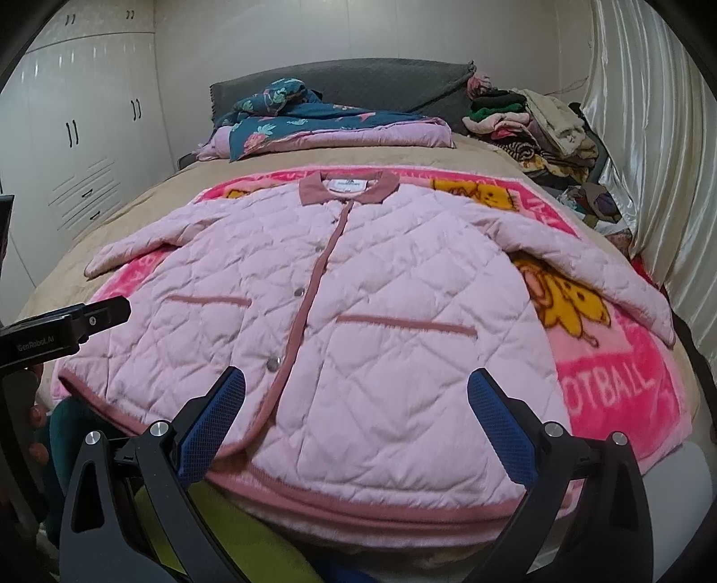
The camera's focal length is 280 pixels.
How far does the camera sit from pixel (267, 334)?
10.8 inches
Depth check: which is nearer the camera, pixel (338, 385) or pixel (222, 100)?
pixel (338, 385)
the depth at pixel (304, 238)?
16.7 inches
Which one is more in the foreground, pixel (452, 476) or pixel (322, 191)?
pixel (452, 476)
What's the straight distance from pixel (267, 334) over to pixel (304, 238)?
7.8 inches
